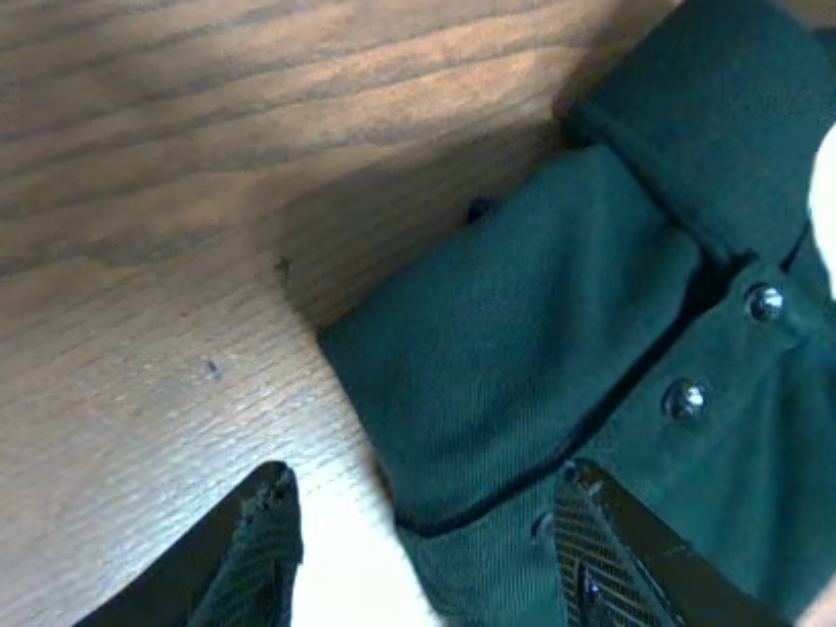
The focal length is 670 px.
Input: how far from the dark fabric located at (513, 351) are the gripper tips right now
Measure in centimetres.
Output: 8.9cm
Input: The distance from the gripper fingertips to the button located at (685, 394) is what? Measure in centimetres.
Output: 10.6cm
